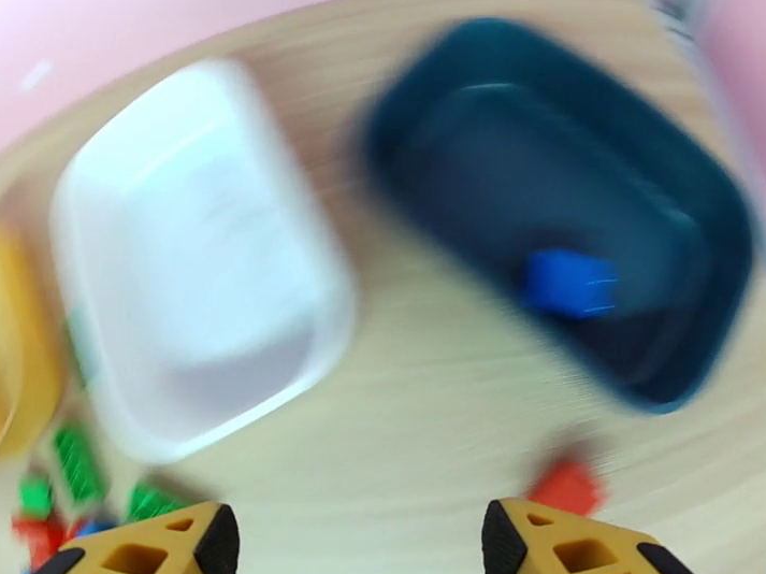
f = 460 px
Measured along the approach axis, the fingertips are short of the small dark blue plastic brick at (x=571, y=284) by 150 mm.
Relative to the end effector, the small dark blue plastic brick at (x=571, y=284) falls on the right.
